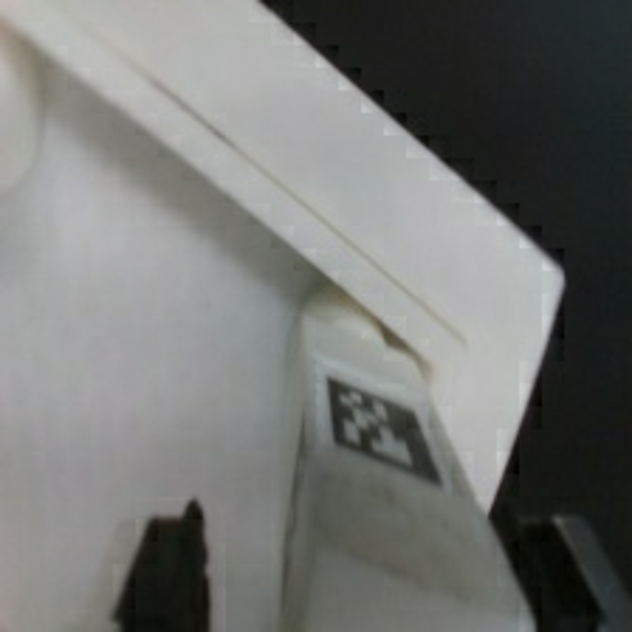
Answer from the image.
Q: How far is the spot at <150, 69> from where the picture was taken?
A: Depth: 106 millimeters.
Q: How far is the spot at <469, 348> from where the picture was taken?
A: Depth: 122 millimeters.
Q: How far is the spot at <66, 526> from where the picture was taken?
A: Depth: 150 millimeters.
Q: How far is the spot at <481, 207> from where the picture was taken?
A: Depth: 116 millimeters.
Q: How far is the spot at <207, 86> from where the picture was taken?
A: Depth: 107 millimeters.
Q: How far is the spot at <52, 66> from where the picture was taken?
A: Depth: 128 millimeters.
